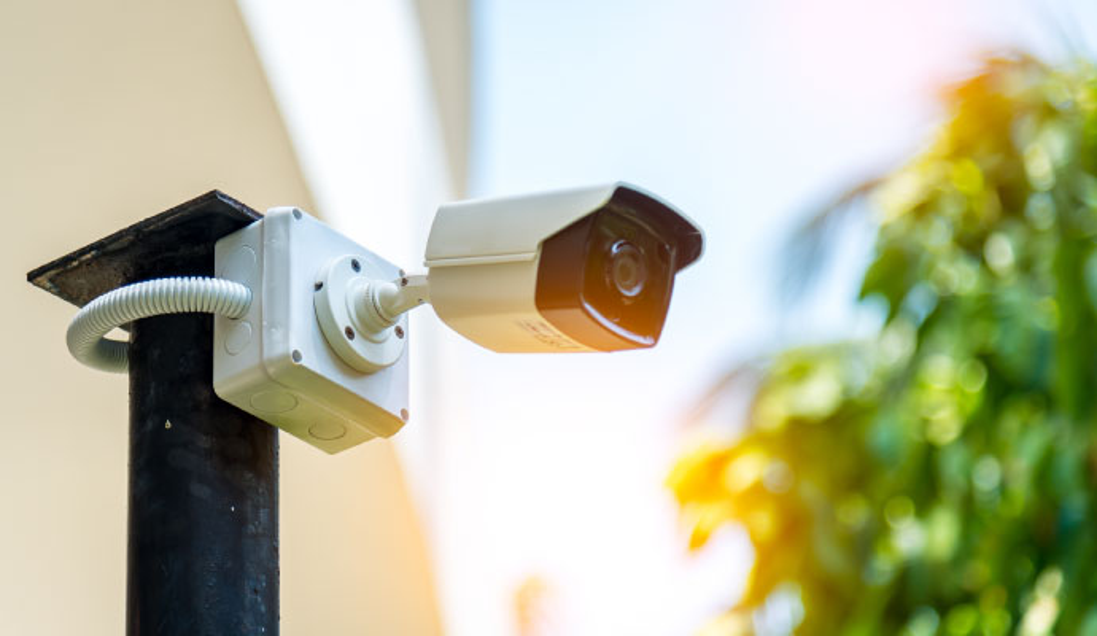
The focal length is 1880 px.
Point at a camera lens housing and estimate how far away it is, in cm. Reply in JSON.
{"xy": [614, 272], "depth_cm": 92.6}
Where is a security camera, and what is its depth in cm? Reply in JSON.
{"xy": [360, 302], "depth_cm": 94.1}
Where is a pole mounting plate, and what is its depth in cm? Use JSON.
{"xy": [145, 250], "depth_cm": 93.5}
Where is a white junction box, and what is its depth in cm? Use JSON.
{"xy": [296, 342], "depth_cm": 90.3}
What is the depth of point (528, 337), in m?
0.916
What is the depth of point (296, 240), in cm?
92.0
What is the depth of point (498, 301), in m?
0.904
